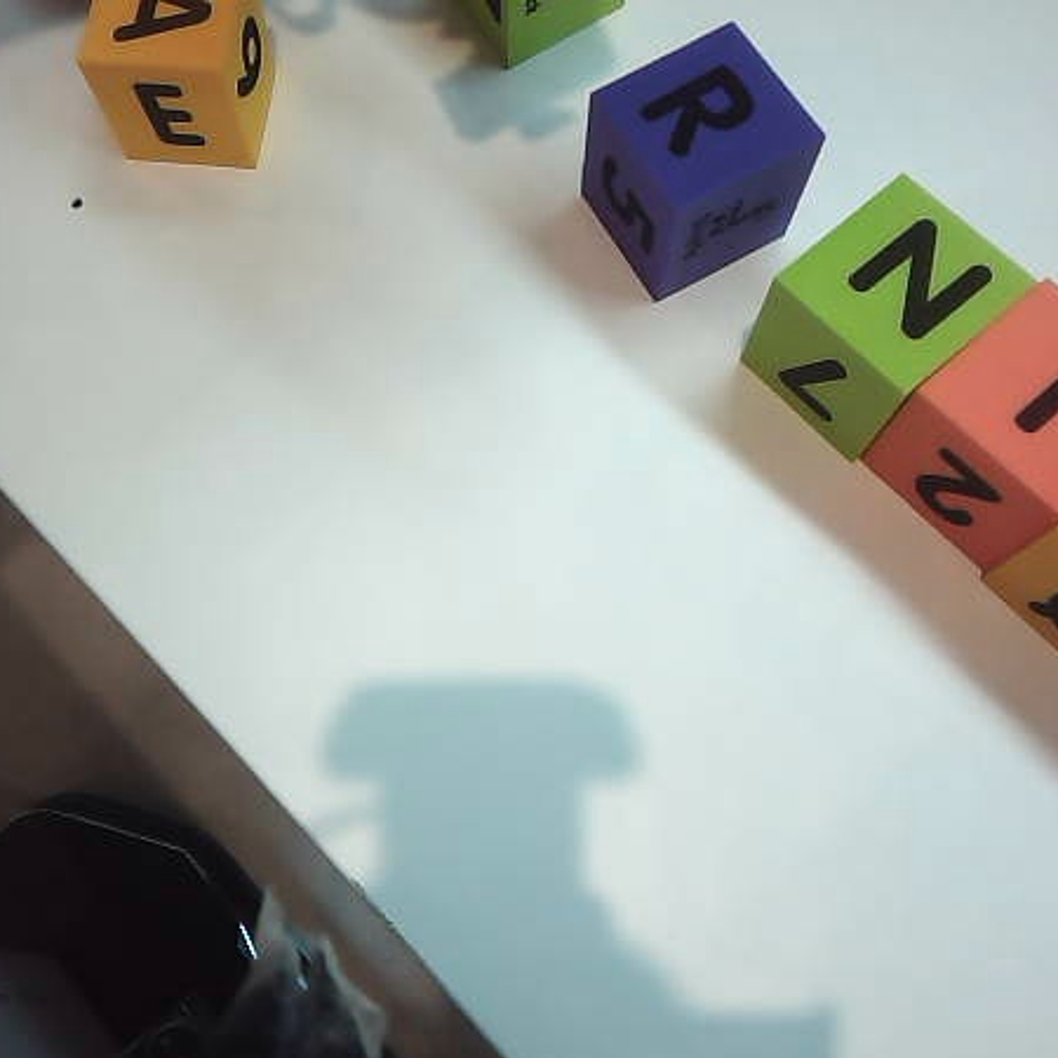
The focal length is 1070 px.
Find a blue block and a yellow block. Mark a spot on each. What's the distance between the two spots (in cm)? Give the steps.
Blue block: pixel (701, 146), depth ≈ 32.0 cm
Yellow block: pixel (179, 71), depth ≈ 35.5 cm
Offset across the image ≈ 16.7 cm
Depth offset = 35.5 - 32.0 = 3.5 cm
Total distance = sqrt(offset across the image^2 + depth offset^2) = sqrt(16.7^2 + 3.5^2) = 17.1 cm
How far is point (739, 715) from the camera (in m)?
0.322
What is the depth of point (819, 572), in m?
0.332
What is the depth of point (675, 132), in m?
0.323
